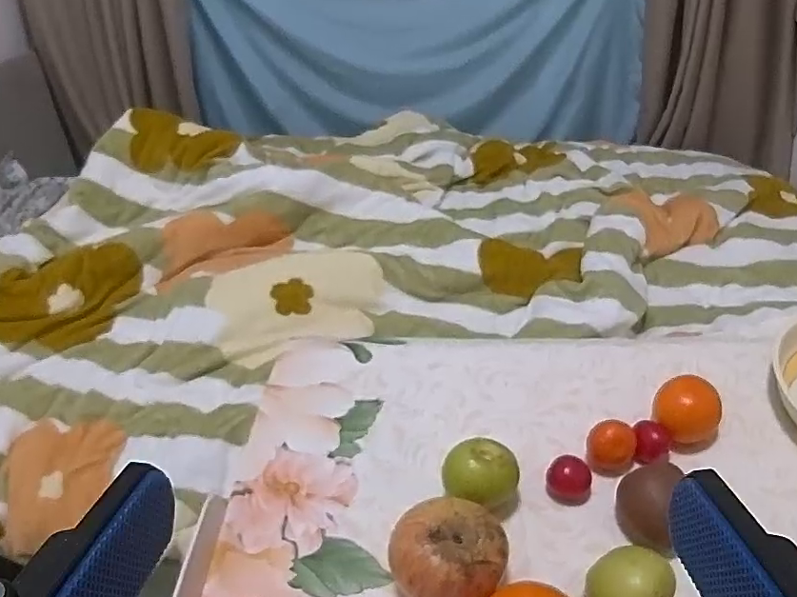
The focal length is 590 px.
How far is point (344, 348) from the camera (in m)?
0.545
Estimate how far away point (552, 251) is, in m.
1.013
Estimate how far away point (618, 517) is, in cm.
38.1
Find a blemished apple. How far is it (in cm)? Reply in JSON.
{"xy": [478, 468], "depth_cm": 37.2}
